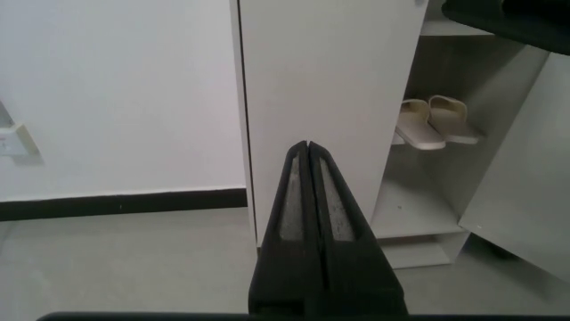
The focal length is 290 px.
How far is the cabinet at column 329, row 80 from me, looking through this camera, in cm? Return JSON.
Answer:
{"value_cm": 36.9}
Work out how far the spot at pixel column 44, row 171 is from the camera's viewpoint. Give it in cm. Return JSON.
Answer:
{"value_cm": 68.3}
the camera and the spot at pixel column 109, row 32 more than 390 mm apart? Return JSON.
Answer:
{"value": true}
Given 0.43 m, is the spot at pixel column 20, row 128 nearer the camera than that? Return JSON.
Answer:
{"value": false}
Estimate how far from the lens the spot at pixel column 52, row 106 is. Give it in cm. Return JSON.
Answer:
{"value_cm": 59.8}
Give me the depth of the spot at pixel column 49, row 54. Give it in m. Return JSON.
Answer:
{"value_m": 0.543}
